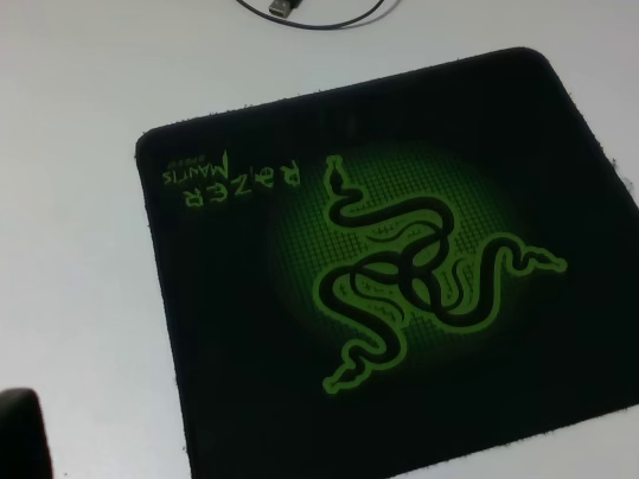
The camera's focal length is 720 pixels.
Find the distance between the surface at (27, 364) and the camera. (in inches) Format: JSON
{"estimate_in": 15.0}

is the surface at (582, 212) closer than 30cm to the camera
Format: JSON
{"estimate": false}

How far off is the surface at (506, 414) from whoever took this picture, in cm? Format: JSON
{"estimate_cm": 35.7}

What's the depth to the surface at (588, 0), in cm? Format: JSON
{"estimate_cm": 52.1}

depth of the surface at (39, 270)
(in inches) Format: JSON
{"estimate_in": 16.2}

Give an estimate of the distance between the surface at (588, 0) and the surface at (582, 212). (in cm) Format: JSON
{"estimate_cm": 18.7}

